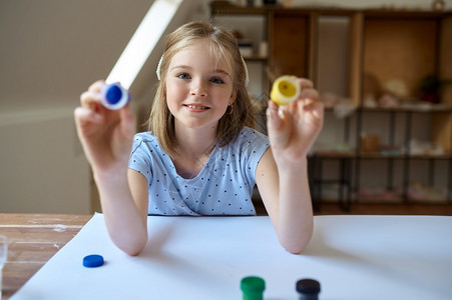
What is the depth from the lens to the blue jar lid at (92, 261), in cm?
92.3
